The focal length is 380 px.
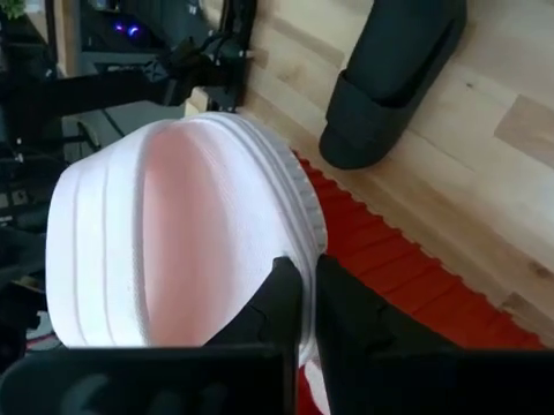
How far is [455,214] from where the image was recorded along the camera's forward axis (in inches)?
17.51

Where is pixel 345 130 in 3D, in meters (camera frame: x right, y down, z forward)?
(0.088, -0.098, 0.481)

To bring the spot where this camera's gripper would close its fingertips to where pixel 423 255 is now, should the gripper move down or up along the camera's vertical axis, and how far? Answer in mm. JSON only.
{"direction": "down", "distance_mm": 39}

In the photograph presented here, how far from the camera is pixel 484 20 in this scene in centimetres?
38.1

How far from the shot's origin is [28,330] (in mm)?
296

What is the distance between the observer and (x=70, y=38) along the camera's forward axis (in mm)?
1589

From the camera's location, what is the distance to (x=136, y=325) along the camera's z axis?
111 millimetres

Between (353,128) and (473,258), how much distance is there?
0.211m

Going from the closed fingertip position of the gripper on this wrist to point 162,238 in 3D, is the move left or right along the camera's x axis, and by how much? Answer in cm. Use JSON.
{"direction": "left", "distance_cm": 5.4}

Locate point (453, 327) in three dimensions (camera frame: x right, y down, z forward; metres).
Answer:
(0.170, 0.116, 0.358)

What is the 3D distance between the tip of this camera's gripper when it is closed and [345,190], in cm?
47.5

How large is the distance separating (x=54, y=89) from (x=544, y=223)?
0.595 m

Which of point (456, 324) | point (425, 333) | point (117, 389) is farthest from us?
point (456, 324)

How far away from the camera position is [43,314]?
30.5 centimetres

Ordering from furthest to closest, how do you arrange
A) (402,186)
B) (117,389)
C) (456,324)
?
(402,186) → (456,324) → (117,389)

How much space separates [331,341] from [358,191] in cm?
48.9

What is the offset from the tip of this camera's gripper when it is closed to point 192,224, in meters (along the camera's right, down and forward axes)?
(-0.043, -0.014, 0.038)

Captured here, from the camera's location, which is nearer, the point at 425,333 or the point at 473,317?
the point at 425,333

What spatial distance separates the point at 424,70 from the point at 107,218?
0.380m

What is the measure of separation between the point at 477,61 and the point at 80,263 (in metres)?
0.424

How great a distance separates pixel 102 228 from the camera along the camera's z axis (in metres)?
0.117

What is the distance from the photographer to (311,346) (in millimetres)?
95

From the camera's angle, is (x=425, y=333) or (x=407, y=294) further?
(x=407, y=294)

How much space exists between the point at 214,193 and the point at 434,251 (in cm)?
41.1

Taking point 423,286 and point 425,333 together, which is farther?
point 423,286

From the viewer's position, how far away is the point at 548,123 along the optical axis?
1.173 ft

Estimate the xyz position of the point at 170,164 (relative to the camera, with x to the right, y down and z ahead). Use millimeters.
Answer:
(-39, -16, 136)
